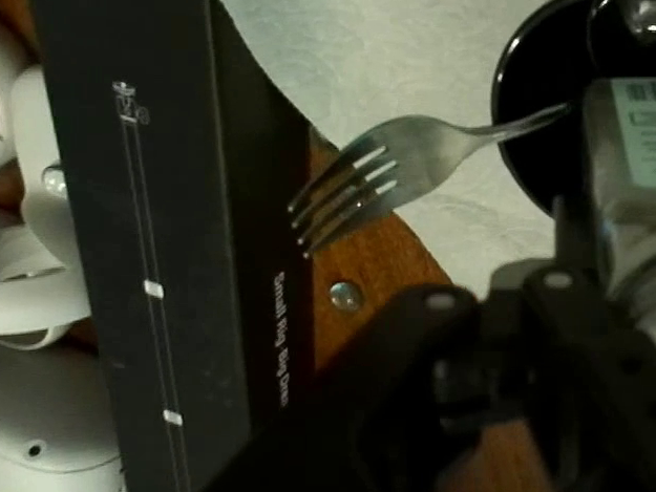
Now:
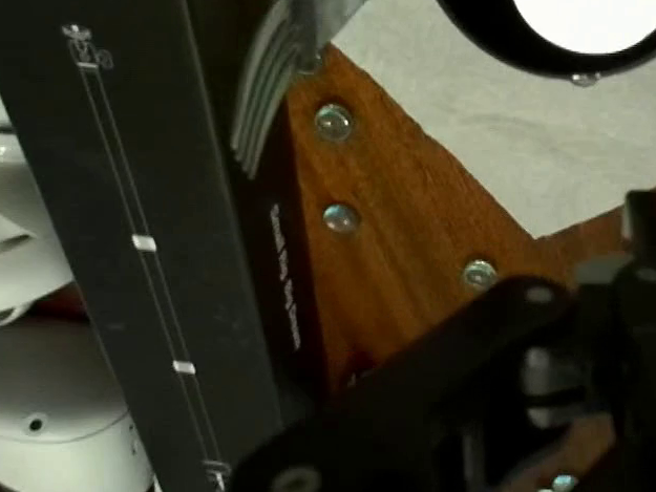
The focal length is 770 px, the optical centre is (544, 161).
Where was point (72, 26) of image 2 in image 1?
[121, 83]
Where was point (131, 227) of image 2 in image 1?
[145, 272]
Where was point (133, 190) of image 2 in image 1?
[151, 239]
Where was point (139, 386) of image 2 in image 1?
[131, 429]
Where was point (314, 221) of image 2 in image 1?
[321, 296]
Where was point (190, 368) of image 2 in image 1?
[178, 420]
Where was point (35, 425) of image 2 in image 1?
[34, 450]
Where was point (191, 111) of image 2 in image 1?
[209, 172]
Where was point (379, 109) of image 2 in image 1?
hidden
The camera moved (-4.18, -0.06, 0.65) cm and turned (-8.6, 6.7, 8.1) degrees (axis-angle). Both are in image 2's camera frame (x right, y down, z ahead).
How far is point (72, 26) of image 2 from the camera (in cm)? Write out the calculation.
Match in image 1: (121, 83)
Lens distortion: small
Without the rotation = (121, 83) rotated by (8.6, -6.7, -8.1) degrees = (-32, 27)
Disparity in x = -32 - 72 = -104 px
Pixels from centre = -32 - 544 = -576 px
Depth = (focal length * move right - pixels from centre * move ahead) / disparity = (770 * (-4.18) - (-576) * 0.65) / (-104) = (-3218.6 - (-374.4)) / (-104) = -2844.2 / (-104) = 27.3 cm
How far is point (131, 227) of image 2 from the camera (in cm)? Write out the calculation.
Match in image 1: (145, 272)
Lens distortion: small
Without the rotation = (145, 272) rotated by (8.6, -6.7, -8.1) degrees = (44, 224)
Disparity in x = 44 - 131 = -87 px
Pixels from centre = 44 - 544 = -500 px
Depth = (focal length * move right - pixels from centre * move ahead) / disparity = (770 * (-4.18) - (-500) * 0.65) / (-87) = (-3218.6 - (-325)) / (-87) = -2893.6 / (-87) = 33.3 cm
